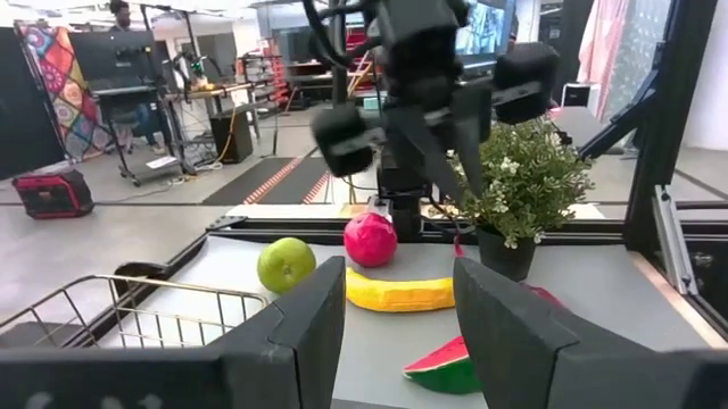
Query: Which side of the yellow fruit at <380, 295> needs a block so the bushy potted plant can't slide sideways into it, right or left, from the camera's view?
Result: right
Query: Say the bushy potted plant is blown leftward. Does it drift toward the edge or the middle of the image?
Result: the middle
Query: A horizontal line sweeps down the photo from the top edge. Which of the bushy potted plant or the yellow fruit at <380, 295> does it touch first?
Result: the bushy potted plant
